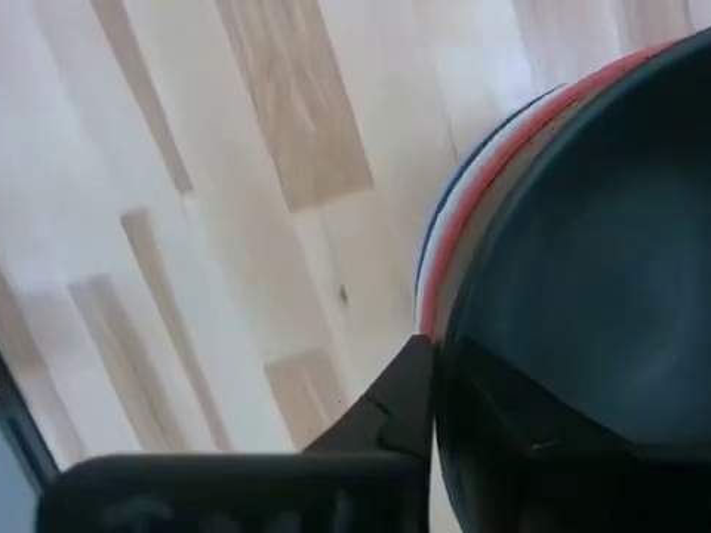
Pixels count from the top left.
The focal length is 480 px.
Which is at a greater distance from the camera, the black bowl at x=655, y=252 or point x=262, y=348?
point x=262, y=348
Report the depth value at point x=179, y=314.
0.27 metres
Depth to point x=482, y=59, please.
0.23 metres
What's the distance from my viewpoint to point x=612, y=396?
0.15 metres
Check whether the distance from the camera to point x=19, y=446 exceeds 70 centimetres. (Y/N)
N
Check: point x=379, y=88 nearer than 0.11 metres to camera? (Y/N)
N
